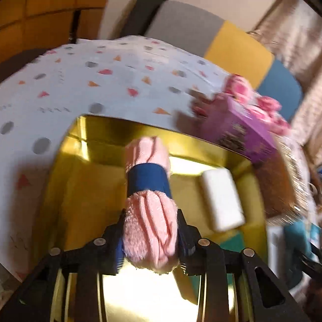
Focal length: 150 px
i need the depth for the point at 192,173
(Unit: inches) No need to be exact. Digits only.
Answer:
9
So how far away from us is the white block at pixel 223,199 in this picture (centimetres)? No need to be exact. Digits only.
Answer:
21
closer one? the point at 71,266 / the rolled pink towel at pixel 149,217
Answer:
point at 71,266
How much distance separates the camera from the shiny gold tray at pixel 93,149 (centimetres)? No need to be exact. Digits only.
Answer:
19
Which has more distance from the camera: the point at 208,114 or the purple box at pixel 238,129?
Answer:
point at 208,114
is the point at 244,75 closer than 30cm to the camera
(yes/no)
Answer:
no
